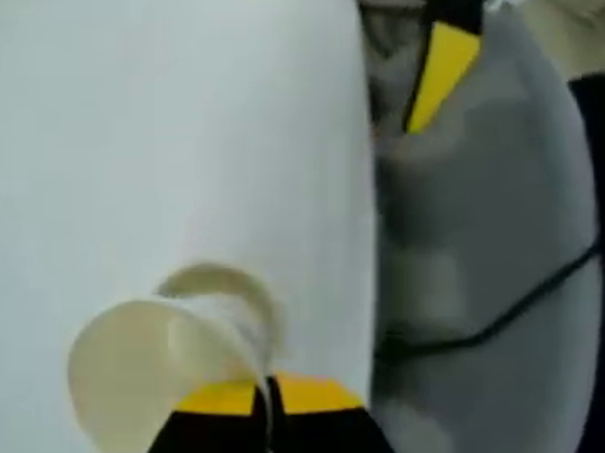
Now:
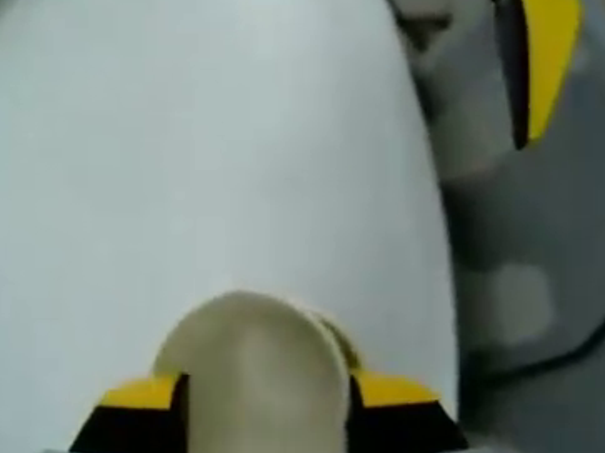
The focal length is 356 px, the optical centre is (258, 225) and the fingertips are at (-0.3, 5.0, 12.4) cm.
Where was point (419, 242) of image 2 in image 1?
[350, 232]
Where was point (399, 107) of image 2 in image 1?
[350, 108]
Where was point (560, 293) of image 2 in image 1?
[468, 287]
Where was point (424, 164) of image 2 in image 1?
[365, 162]
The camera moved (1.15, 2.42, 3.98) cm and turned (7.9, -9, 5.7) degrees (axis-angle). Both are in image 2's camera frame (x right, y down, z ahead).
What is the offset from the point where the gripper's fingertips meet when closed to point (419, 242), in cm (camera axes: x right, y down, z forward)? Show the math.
Same point in image 1: (350, 232)
Lens distortion: significant, but it mostly cancels in the depth
Without the rotation = (350, 232) rotated by (-7.9, 9, -5.7) degrees = (417, 271)
Disparity in y = 271 − 242 = 29 px
Pixels from centre = 271 − 225 = 46 px
Depth = (focal length × move down − pixels from centre × move ahead) ÷ disparity = (356 × 2.42 − 46 × 3.98) ÷ 29 = (861.52 − 183.08) ÷ 29 = 678.44 ÷ 29 = 23.4 cm
Right of the camera ≈ 11.4 cm
Down from the camera ≈ 1.2 cm
From the fingertips = (right, down, depth) − fingertips = (11.4, 1.2, 23.4) − (-0.3, 5.0, 12.4) = (11.7, -3.8, 11.0) cm
Between the fingers? no
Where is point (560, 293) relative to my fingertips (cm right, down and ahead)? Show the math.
Same point in image 1: (468, 287)
Lens distortion: too large to triangulate
Depth ≈ 16.8 cm
Right of the camera ≈ 20.0 cm
Down from the camera ≈ 4.5 cm
From the fingertips = (right, down, depth) − fingertips = (20.0, 4.5, 16.8) − (-0.3, 5.0, 12.4) = (20.3, -0.5, 4.4) cm
Between the fingers? no
